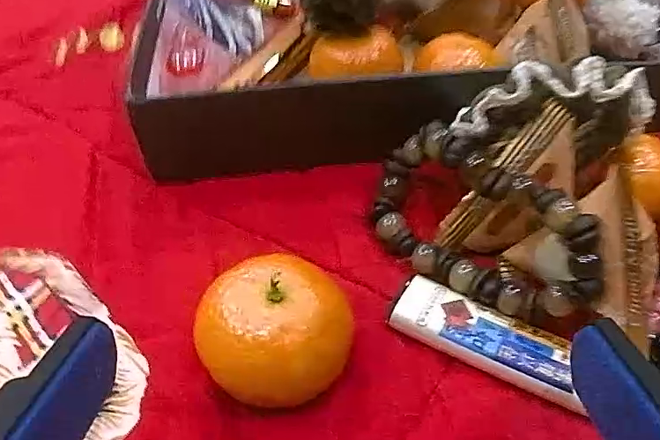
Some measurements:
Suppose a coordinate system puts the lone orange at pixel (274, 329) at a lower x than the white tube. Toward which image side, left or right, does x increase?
right
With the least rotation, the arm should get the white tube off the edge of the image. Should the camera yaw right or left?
left
